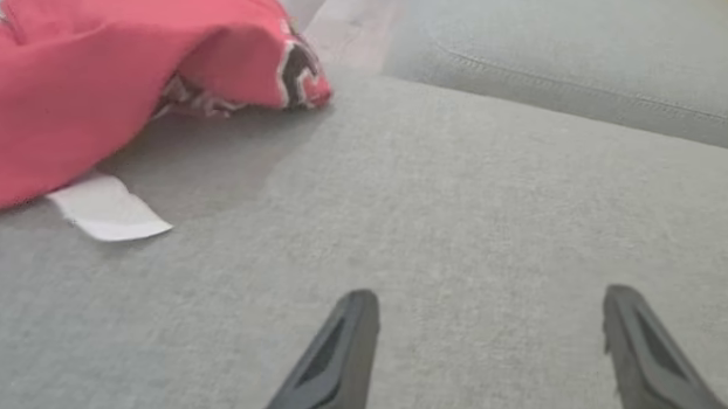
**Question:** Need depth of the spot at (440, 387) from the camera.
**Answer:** 18.7 centimeters

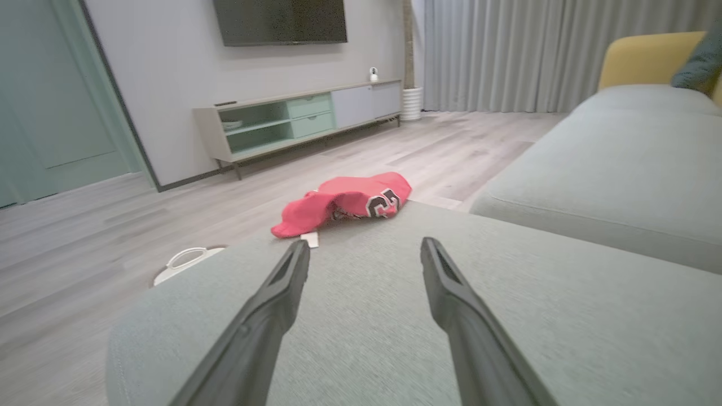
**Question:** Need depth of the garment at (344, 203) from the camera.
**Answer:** 41.9 centimeters

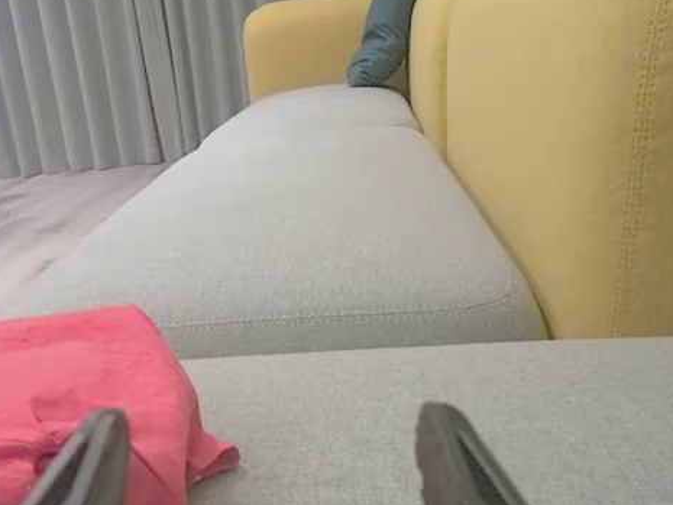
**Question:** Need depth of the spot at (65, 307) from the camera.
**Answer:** 68.7 centimeters

